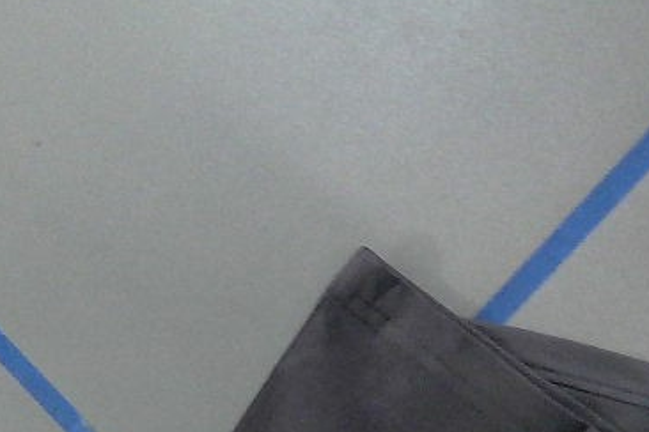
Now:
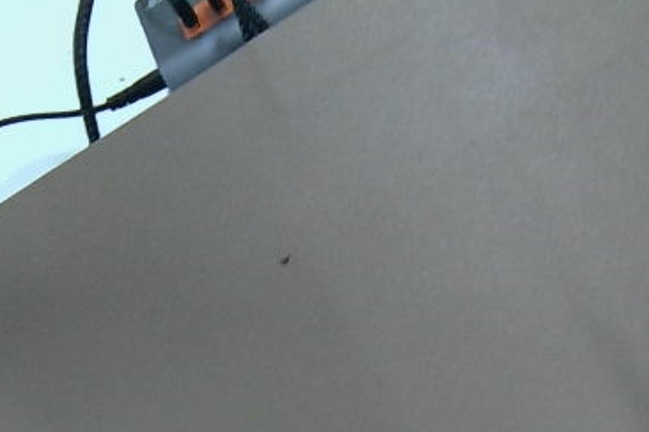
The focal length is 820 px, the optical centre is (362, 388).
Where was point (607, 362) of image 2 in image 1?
out of view
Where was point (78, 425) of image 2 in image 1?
out of view
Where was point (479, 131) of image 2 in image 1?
out of view
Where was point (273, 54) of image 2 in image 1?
out of view
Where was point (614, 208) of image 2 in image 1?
out of view
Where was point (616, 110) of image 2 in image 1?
out of view
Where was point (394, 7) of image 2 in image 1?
out of view
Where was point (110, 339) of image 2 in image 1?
out of view
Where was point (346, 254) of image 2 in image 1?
out of view
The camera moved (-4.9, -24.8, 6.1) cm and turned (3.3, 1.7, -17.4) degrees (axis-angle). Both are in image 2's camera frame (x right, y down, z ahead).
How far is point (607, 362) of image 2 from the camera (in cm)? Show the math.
Match in image 1: out of view, so can't triangulate
Estimated depth: about 26.6 cm
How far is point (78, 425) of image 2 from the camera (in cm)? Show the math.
Match in image 1: out of view, so can't triangulate
Estimated depth: about 30.1 cm
